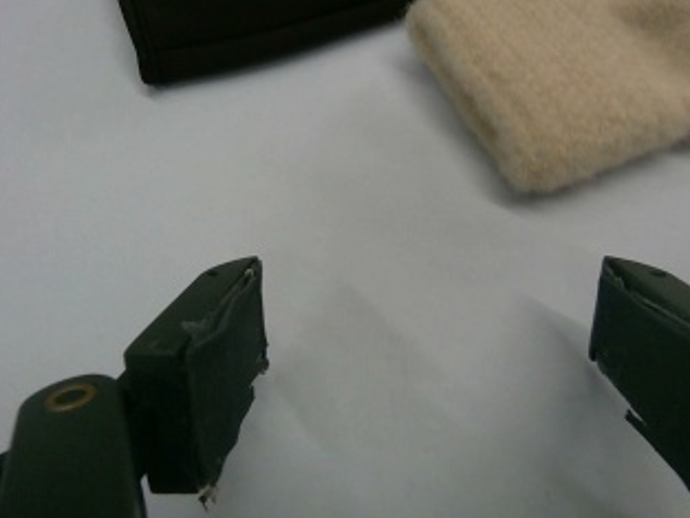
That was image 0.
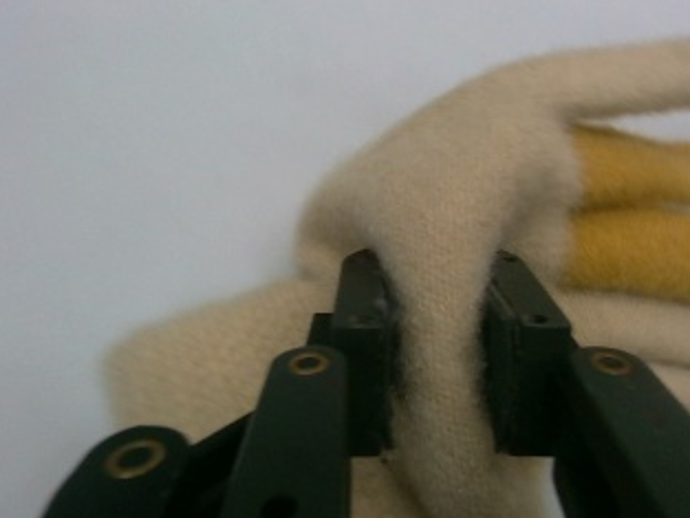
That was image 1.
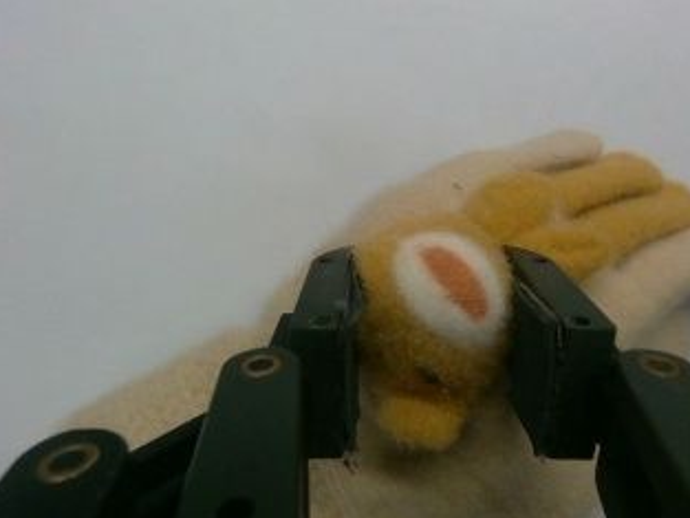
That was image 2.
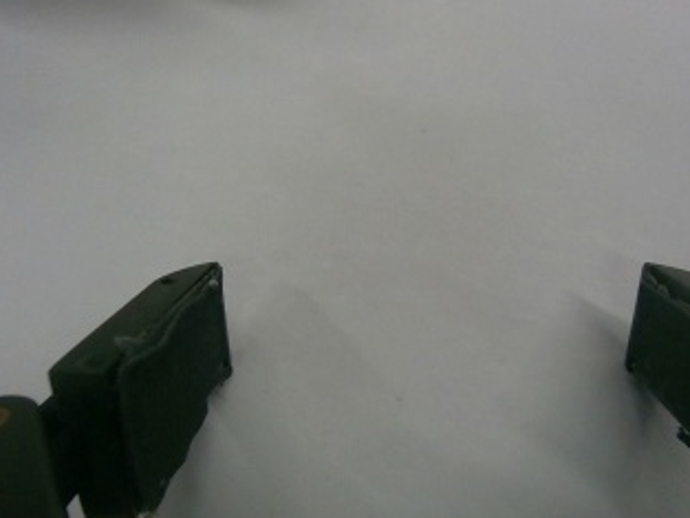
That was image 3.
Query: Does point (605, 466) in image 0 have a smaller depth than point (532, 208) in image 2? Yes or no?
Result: yes
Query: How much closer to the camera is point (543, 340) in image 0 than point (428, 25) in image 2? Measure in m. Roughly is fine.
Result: 0.12 m
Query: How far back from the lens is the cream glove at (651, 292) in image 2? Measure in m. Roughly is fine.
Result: 0.11 m
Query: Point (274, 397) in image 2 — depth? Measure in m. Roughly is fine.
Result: 0.06 m
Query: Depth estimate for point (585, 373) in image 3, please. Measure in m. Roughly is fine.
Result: 0.10 m
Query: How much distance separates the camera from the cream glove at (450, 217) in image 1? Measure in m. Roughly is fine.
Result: 0.09 m
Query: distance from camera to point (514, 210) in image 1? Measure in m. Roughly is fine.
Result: 0.10 m
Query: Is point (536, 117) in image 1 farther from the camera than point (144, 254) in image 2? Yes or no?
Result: no
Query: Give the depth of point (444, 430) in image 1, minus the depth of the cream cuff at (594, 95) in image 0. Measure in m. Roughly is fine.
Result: -0.03 m
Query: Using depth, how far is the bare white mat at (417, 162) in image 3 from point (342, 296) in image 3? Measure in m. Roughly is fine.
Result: 0.04 m
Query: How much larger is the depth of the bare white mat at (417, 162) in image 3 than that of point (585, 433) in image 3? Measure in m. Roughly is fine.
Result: 0.03 m
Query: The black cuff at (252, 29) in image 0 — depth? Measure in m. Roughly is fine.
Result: 0.16 m
